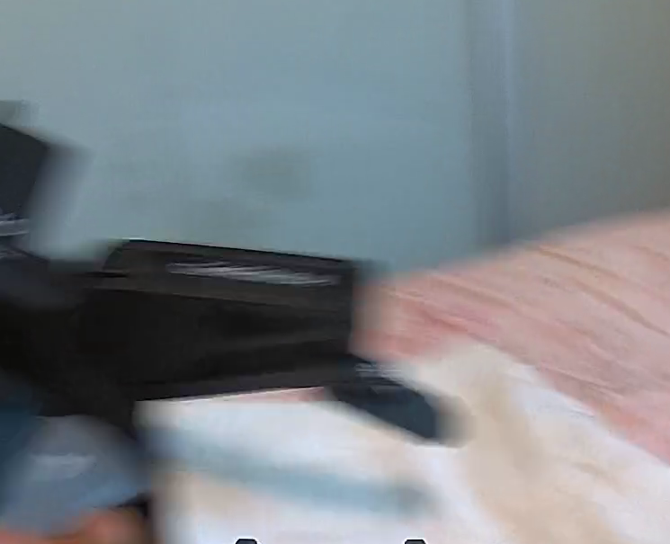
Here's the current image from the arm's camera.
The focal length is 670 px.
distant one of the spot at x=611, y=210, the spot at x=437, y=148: spot at x=611, y=210
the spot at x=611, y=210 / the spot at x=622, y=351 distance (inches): 31.8
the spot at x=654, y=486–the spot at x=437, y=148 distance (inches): 25.7
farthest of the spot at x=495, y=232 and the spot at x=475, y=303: spot at x=495, y=232
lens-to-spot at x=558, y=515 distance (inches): 9.7
